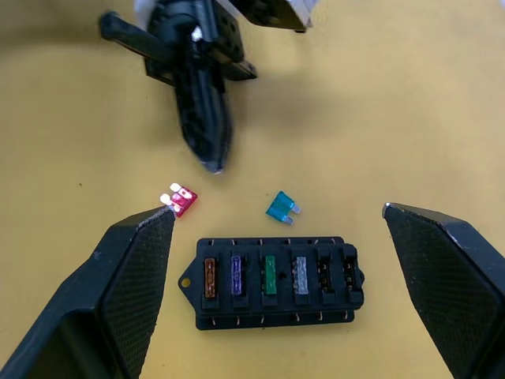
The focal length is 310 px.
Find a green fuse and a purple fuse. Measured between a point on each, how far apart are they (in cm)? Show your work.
Green fuse: at (271, 290), depth ≈ 15.7 cm
Purple fuse: at (235, 260), depth ≈ 16.2 cm
Offset across the image ≈ 2.3 cm
Depth offset = 16.2 - 15.7 = 0.5 cm
Straight-line distance = √(offset across the image² + depth offset²) = √(2.3² + 0.5²) = 2.4 cm
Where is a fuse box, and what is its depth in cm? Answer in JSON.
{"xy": [241, 282], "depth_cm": 15.8}
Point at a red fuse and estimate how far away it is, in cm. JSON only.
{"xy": [183, 197], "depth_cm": 19.9}
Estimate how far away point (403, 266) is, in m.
0.096
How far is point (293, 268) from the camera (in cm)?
16.9
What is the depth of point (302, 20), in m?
0.190
